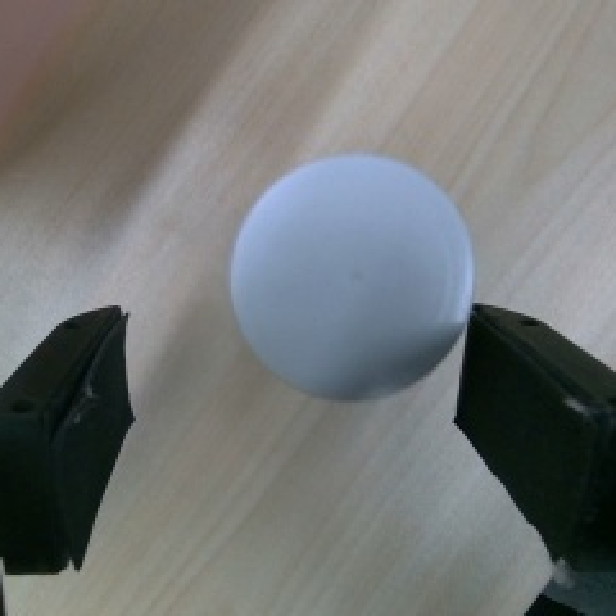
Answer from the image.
What's the grasp width for the pale round ball? I need it in cm.
3.9
What distance is the pale round ball from the camera at? I need it in cm.
9.0
